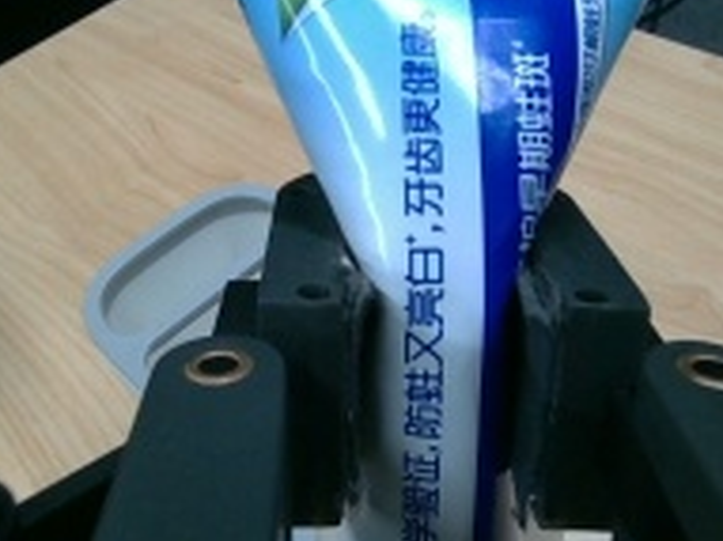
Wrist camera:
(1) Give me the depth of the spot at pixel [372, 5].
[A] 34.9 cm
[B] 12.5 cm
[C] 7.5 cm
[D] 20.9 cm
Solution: C
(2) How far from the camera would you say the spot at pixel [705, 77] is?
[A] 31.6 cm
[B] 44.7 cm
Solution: B
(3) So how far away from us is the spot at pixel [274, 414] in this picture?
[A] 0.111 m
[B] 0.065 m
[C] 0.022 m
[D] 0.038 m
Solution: B
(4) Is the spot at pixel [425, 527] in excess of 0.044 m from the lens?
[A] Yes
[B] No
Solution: A
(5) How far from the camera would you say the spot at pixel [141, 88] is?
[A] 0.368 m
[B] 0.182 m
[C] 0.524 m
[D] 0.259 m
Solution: C
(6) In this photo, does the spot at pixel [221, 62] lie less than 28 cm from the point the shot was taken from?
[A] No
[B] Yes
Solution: A
